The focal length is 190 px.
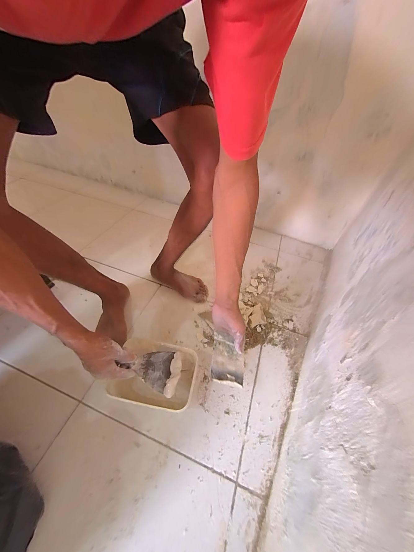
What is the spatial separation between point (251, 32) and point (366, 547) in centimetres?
48.8

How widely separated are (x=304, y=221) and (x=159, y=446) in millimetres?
999

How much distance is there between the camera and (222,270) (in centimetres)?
39.9

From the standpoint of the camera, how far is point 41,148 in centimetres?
119.0

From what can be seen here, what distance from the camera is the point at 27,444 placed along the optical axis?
16.69 inches

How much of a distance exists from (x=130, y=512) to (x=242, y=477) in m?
0.228

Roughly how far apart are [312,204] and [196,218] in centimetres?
66.7

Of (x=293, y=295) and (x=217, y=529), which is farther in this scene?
(x=293, y=295)

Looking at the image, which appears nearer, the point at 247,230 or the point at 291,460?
the point at 247,230

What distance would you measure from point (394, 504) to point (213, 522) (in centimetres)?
35.8

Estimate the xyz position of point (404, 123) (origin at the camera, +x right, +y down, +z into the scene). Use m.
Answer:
(0.614, -0.475, 0.597)

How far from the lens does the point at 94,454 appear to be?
41.8cm

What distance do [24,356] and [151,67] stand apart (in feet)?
2.507

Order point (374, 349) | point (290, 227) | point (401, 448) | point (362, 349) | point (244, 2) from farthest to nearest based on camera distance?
point (290, 227)
point (362, 349)
point (374, 349)
point (401, 448)
point (244, 2)

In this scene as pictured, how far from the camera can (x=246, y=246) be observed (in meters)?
0.364

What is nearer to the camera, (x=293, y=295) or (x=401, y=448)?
(x=401, y=448)

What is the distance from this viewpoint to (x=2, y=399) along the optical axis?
46.7cm

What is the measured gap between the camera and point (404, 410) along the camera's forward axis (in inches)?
8.30

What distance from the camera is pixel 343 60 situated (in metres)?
0.575

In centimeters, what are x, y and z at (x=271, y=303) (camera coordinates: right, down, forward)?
(23.9, 10.3, 71.0)

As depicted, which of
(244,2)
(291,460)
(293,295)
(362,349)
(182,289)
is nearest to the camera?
(244,2)

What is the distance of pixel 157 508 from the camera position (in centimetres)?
37.5

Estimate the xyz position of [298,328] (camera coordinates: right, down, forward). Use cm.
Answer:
(31.1, 17.8, 65.2)
